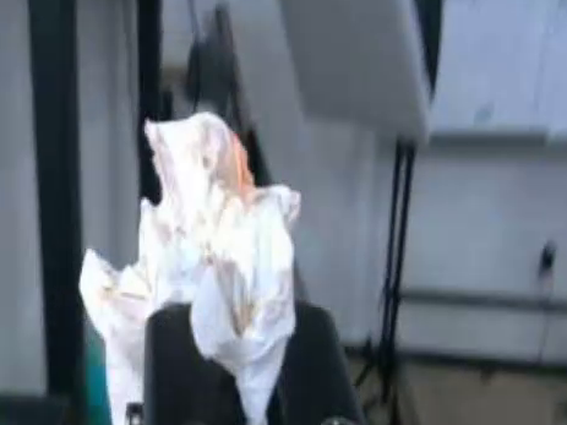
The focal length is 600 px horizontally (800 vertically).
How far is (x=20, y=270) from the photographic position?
2.368 ft

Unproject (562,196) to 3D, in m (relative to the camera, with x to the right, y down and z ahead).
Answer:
(1.157, -0.037, 2.772)

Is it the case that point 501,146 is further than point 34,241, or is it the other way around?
point 501,146

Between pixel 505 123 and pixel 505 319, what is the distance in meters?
0.726

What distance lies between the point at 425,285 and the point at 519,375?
1.589 feet

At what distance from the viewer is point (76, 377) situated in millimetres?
680

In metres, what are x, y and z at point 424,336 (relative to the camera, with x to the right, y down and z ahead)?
(0.640, 0.441, 2.898)

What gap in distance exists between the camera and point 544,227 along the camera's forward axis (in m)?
2.798

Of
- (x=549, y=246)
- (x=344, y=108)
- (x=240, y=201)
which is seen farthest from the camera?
(x=549, y=246)

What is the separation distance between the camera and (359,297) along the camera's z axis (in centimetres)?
285.8

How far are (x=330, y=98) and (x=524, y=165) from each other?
133.7 cm

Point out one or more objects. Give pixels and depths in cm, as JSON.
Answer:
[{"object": "crumpled tissue", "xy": [217, 236], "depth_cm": 12.3}]

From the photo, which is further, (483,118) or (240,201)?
(483,118)

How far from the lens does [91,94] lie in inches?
39.31

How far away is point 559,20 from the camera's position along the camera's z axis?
2487 millimetres

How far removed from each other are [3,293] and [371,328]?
7.552 feet

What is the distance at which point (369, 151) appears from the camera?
2712mm

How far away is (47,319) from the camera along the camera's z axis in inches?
25.66
